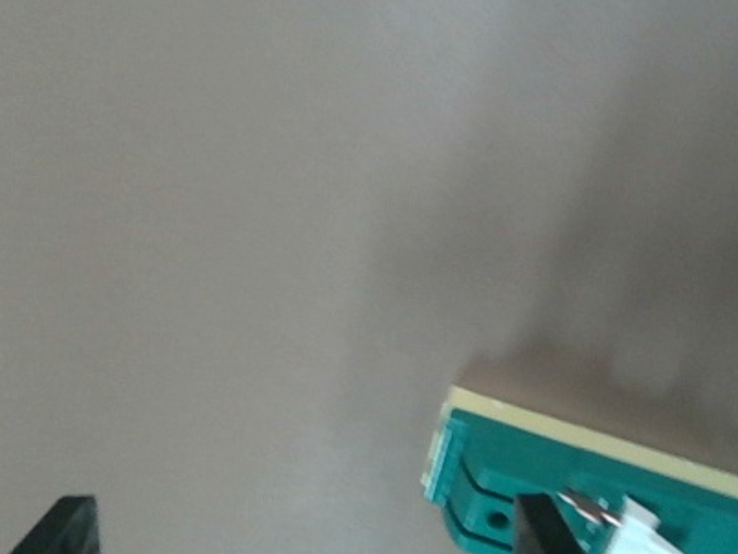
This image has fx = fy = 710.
How far must the fingertips go to be at the switch seen at <590, 503>?
A. 26 cm B. 14 cm
B. 14 cm

